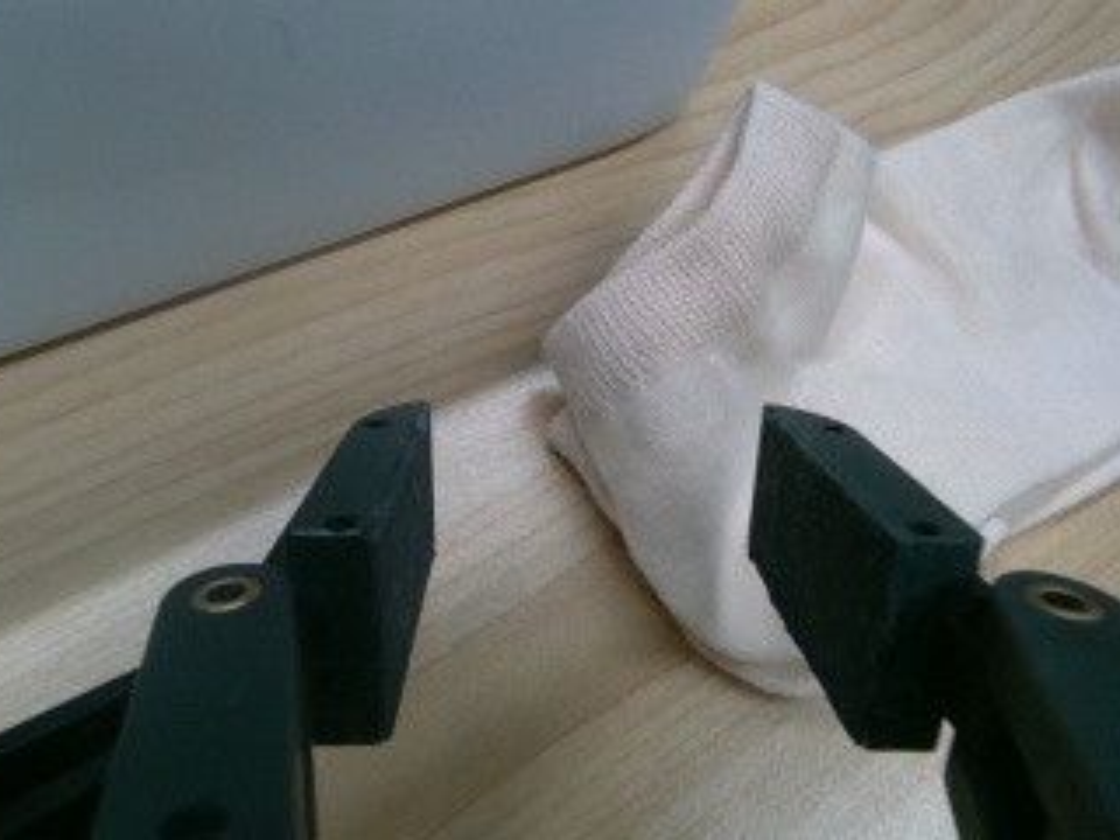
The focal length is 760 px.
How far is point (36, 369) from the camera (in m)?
0.128
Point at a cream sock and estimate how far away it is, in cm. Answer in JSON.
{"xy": [988, 299], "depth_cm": 16.2}
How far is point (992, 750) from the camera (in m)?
0.062
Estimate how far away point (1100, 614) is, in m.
0.063
